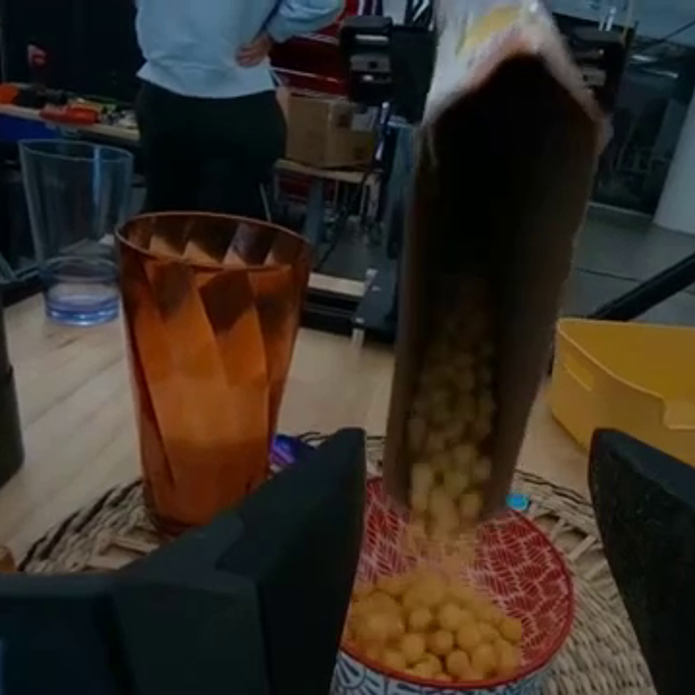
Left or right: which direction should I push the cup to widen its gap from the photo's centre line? Left.
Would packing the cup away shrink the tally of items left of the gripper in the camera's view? Yes.
